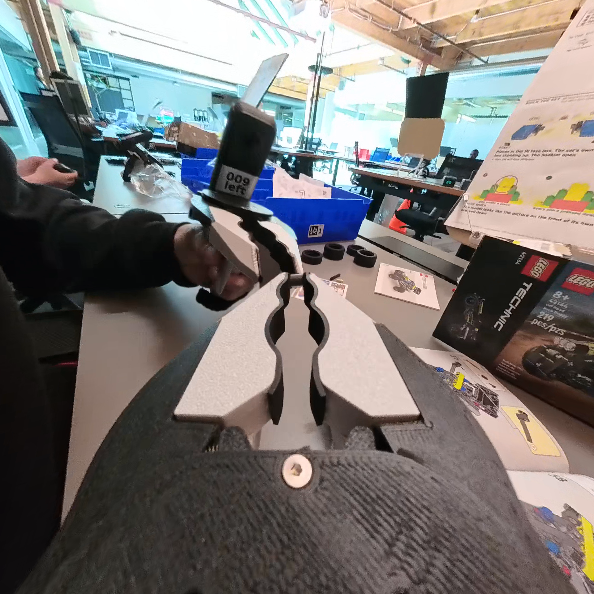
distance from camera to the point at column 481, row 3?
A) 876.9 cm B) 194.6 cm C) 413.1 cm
C) 413.1 cm
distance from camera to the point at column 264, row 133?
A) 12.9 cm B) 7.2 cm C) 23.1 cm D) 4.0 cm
C) 23.1 cm
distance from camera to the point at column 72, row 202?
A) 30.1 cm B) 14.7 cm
A) 30.1 cm
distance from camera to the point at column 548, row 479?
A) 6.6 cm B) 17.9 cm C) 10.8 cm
B) 17.9 cm
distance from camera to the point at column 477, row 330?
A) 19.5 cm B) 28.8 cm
B) 28.8 cm
